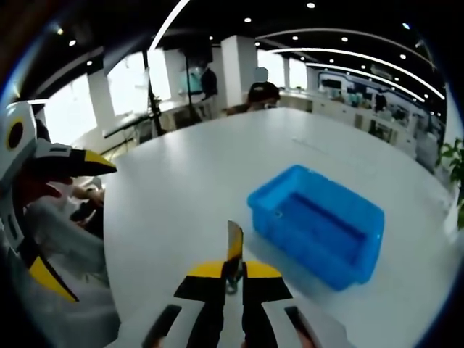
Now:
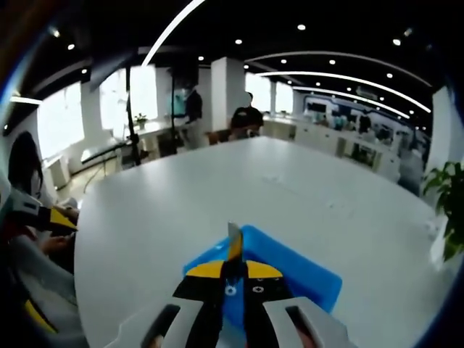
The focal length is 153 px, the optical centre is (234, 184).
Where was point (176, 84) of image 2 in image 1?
[190, 63]
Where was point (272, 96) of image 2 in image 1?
[285, 72]
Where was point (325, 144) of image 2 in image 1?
[342, 119]
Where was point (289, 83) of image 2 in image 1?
[302, 60]
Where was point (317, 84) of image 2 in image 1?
[331, 61]
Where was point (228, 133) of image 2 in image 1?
[245, 107]
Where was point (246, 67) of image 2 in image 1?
[258, 44]
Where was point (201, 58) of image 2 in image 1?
[211, 38]
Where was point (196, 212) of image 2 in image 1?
[234, 165]
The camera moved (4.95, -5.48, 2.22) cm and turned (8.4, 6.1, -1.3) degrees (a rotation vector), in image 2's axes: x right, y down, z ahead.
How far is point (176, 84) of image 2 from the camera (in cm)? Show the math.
In image 1: (190, 63)
Lens distortion: too large to triangulate
Depth by eye ~ 145.7 cm
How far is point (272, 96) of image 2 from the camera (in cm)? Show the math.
In image 1: (285, 72)
Lens distortion: too large to triangulate
Depth by eye ~ 485.4 cm
